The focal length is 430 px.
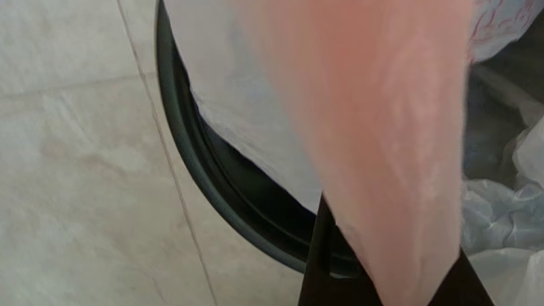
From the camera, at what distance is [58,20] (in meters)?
0.448

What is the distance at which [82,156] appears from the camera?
0.502 meters

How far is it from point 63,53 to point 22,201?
184 millimetres

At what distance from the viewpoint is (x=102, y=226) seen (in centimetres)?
53.9

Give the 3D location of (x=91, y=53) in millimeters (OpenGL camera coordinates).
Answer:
(-176, 99, -459)

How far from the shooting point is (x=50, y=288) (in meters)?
0.576

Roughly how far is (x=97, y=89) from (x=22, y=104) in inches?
3.11

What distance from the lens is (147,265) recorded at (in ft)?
1.839

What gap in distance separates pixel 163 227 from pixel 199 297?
0.370 feet

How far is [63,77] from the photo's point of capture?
1.537ft

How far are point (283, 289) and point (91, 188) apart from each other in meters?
0.264

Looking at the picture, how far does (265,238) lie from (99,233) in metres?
0.370

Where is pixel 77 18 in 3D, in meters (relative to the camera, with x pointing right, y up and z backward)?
(-0.185, 0.129, -0.446)

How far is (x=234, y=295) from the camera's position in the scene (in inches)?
22.70

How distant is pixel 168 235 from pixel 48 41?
24.5 centimetres

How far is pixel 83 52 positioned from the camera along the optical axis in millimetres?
458

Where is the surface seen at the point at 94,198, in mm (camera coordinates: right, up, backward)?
(-201, -53, -524)

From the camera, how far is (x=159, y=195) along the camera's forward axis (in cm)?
52.0
